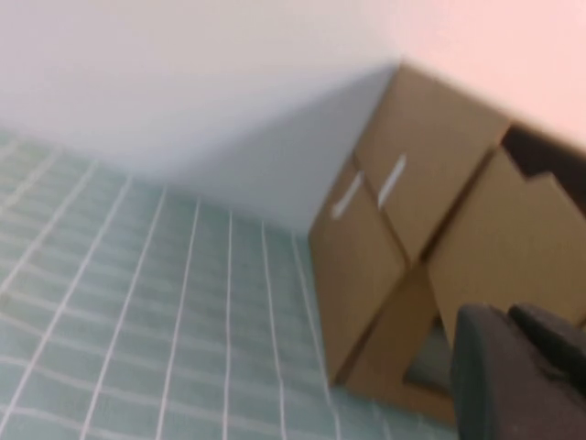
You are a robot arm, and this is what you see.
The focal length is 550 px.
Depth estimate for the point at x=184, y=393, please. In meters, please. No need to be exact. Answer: The point at x=184, y=393 sits about 0.41 meters away.
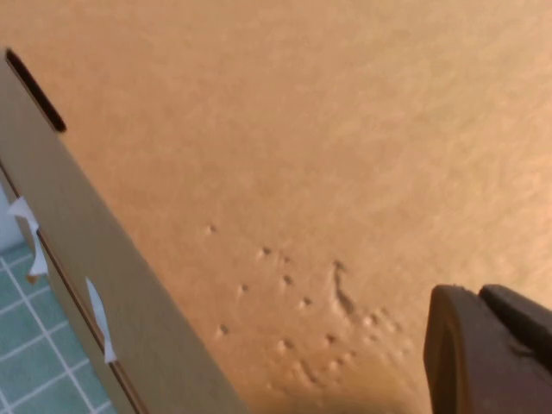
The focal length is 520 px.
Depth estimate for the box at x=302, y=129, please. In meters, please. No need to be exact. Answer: The box at x=302, y=129 sits about 0.18 meters away.
